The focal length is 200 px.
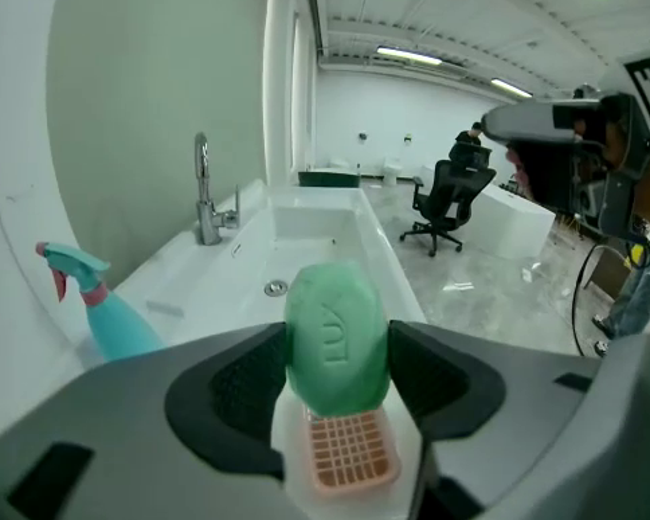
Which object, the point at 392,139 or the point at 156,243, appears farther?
the point at 392,139

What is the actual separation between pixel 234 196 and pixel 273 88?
117.6cm

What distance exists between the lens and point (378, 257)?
0.454 meters

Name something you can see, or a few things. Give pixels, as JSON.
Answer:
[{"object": "pink slatted soap dish", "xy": [353, 453]}]

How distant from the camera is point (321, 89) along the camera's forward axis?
3249mm

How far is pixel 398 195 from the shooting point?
11.612ft

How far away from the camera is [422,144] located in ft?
12.499

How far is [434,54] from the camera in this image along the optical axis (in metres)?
2.206

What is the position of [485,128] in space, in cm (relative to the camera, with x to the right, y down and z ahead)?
(14.2, -11.2, 12.5)

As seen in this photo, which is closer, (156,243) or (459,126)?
(156,243)

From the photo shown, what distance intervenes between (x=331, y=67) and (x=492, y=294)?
14.805ft

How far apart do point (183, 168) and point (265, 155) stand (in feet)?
3.284

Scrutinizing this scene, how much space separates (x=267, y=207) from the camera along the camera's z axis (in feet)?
2.345

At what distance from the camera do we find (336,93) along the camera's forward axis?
3.298 m

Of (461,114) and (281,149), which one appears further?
(461,114)

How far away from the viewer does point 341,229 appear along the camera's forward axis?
0.739 metres

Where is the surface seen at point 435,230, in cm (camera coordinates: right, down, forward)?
(114.5, -28.2, 191.6)

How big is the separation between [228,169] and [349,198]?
0.662 m
